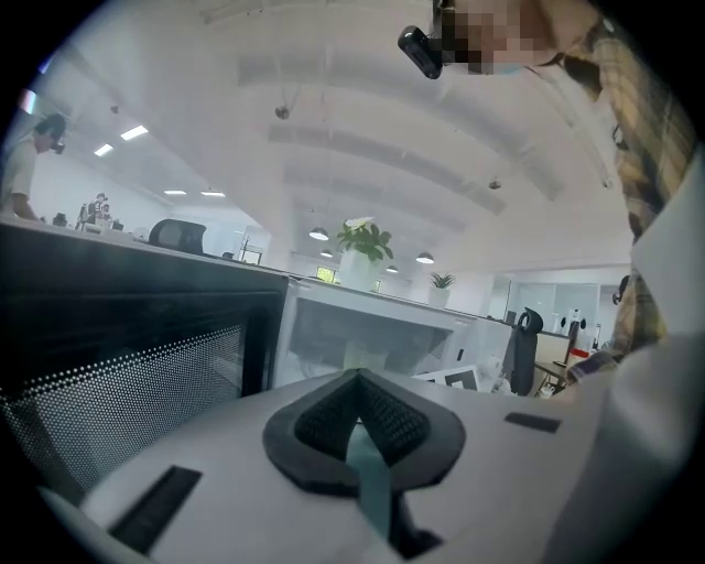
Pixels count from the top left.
Prompt: The surface at (x=209, y=245): more than 7 feet from the lens or not? Return JSON.
Response: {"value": true}

Prompt: What is the direct line distance between the surface at (x=219, y=221) and the surface at (x=285, y=197), in feet? Return JSON.
Response: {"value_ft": 7.0}

Prompt: How far does the surface at (x=387, y=197) sit from the surface at (x=209, y=245), in feet? Return JSON.
Response: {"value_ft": 16.7}

Prompt: Estimate, in the real 3D scene, the distance from the surface at (x=505, y=285) to the surface at (x=392, y=399). (Unit: feet) Return JSON.
Response: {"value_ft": 16.7}

